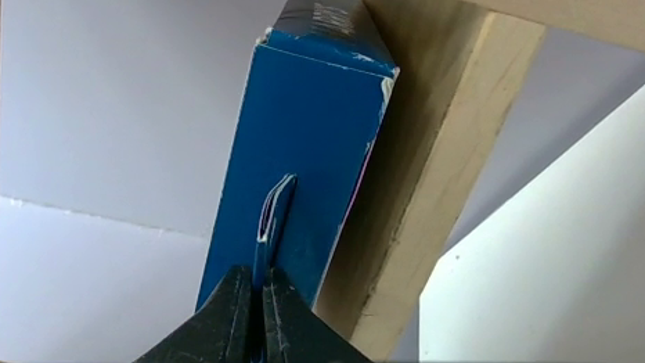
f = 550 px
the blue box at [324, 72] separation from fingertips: 58mm
